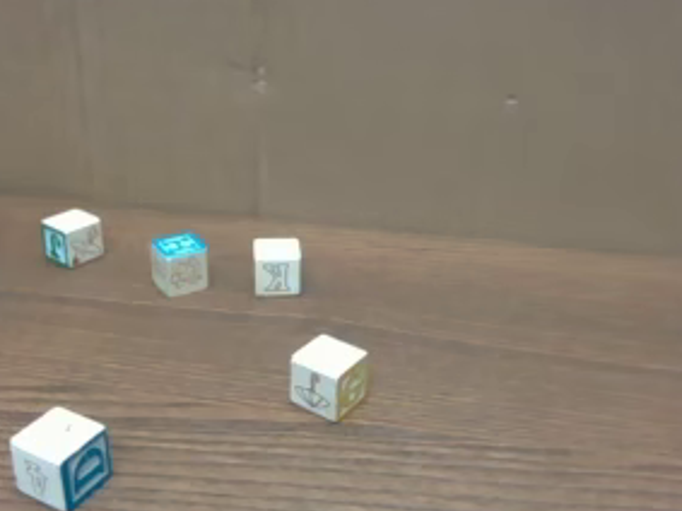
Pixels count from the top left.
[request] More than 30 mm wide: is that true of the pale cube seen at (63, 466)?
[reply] Yes
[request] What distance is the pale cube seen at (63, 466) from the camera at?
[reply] Along the camera's viewing axis, the pale cube seen at (63, 466) is 333 mm out.
